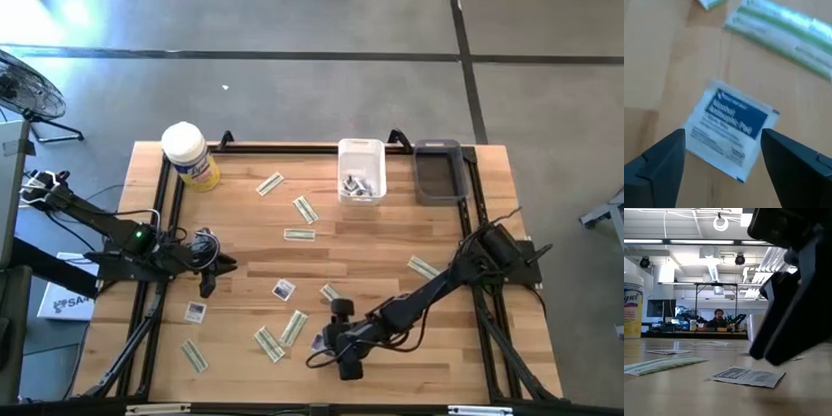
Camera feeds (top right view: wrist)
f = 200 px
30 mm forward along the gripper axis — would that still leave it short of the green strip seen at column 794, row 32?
Yes.
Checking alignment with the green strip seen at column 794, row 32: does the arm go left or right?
It's right for the green strip seen at column 794, row 32.
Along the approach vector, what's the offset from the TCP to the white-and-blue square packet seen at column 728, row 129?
Something like 1.3 cm.
